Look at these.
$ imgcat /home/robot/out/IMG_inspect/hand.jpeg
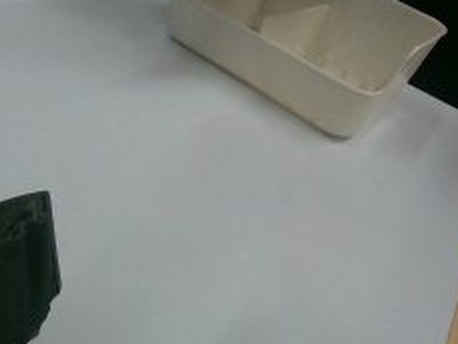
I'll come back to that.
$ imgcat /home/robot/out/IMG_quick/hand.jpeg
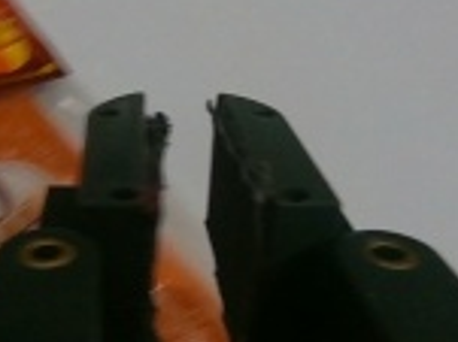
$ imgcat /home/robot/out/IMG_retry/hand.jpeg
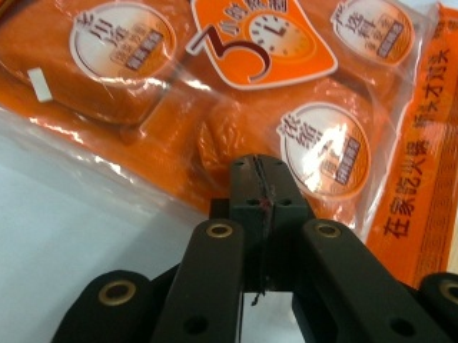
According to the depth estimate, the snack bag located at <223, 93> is 0.098 meters from the camera.
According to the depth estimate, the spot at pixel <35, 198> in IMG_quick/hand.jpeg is 0.174 meters from the camera.
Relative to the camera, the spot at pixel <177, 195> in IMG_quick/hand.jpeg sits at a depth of 0.215 meters.
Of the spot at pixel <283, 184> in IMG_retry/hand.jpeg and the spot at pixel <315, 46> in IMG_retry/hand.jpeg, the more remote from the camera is the spot at pixel <315, 46> in IMG_retry/hand.jpeg.
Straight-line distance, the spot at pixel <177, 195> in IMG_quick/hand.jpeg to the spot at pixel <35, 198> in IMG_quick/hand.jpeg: 0.054 meters.
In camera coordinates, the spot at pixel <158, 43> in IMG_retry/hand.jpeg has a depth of 0.098 meters.
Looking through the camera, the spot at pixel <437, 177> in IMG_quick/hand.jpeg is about 0.257 meters away.
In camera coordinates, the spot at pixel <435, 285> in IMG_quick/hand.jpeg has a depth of 0.072 meters.
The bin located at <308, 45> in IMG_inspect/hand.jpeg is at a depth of 0.473 meters.
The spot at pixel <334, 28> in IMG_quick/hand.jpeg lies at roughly 0.287 meters from the camera.
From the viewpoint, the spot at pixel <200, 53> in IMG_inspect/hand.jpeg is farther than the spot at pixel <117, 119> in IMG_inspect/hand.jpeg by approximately 0.106 meters.
